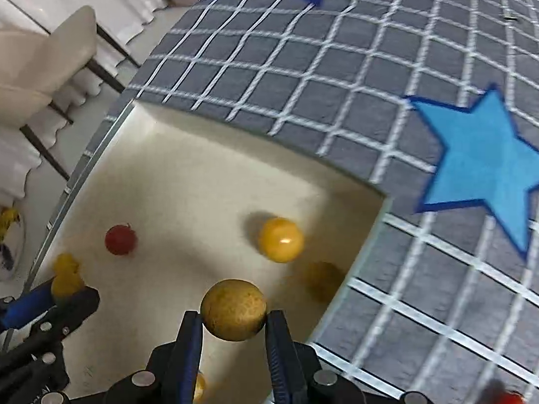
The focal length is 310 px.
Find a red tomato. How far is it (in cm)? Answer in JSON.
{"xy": [119, 240], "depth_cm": 20.5}
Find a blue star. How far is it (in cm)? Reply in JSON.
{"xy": [488, 166], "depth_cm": 13.9}
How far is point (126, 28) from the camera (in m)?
1.222
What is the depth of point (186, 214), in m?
0.211
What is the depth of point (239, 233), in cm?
19.1
